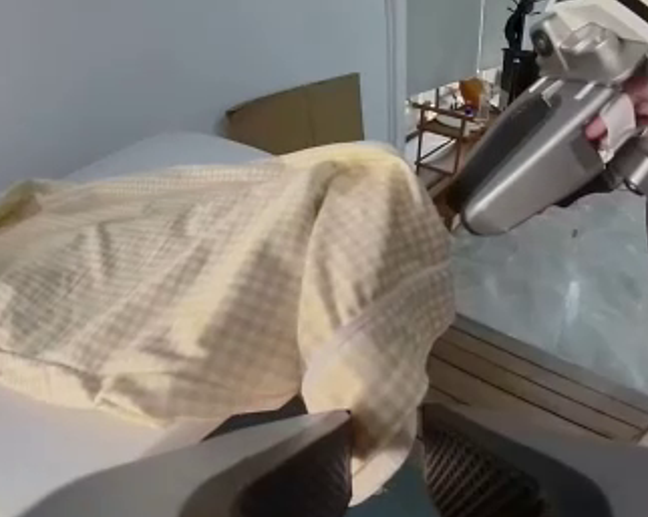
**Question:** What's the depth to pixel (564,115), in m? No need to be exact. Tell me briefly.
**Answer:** Relative to the camera, pixel (564,115) sits at a depth of 0.11 metres.

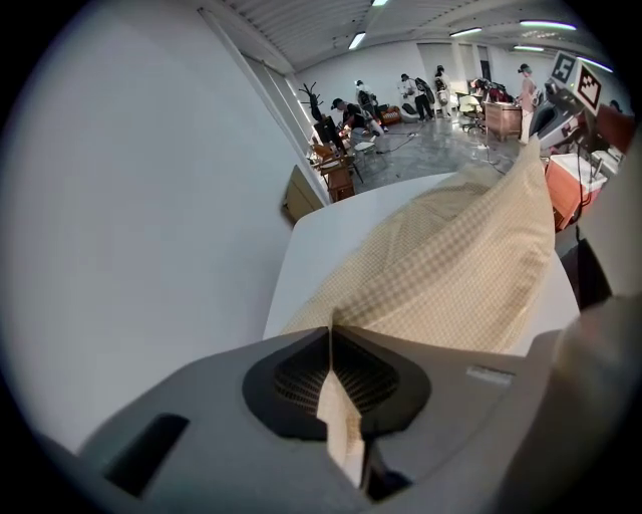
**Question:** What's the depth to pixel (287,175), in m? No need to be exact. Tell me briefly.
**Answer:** Relative to the camera, pixel (287,175) sits at a depth of 0.91 metres.

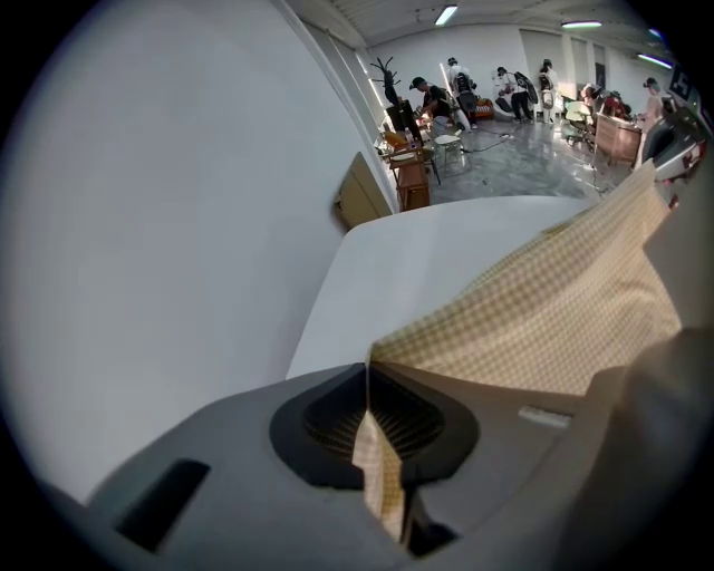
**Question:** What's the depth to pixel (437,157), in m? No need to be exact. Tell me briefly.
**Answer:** Relative to the camera, pixel (437,157) sits at a depth of 2.26 metres.

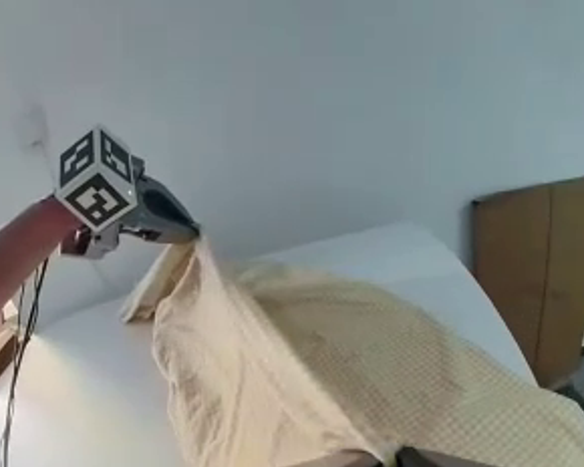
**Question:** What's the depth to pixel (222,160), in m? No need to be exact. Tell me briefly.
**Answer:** Relative to the camera, pixel (222,160) sits at a depth of 0.76 metres.

